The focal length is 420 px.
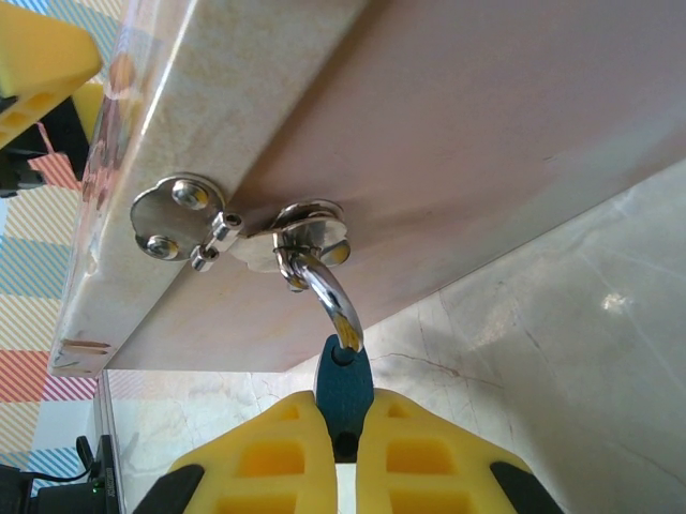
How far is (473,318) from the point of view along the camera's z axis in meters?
0.108

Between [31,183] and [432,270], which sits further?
[31,183]

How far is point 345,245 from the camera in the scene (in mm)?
84

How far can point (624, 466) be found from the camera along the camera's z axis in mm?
76

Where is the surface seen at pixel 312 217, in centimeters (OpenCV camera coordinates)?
(-0.4, -0.7, 7.3)

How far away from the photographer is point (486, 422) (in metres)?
0.100

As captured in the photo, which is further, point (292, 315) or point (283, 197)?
point (292, 315)

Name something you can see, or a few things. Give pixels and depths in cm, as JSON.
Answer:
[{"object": "hasp", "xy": [306, 223], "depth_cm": 7.3}, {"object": "padlock", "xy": [343, 380], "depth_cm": 8.7}, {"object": "pink tin", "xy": [450, 130], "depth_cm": 6.4}]

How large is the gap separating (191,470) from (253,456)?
1.2 cm

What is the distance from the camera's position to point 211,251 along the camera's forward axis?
0.075 meters

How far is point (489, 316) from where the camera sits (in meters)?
0.105

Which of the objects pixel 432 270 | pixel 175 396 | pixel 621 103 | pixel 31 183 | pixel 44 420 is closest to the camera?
pixel 621 103

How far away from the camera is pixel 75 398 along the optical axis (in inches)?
27.76

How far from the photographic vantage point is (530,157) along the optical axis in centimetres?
7.2

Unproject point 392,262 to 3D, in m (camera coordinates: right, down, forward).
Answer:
(0.013, 0.001, 0.101)

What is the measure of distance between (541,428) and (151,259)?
8.7cm

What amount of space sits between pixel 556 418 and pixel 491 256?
0.039 meters
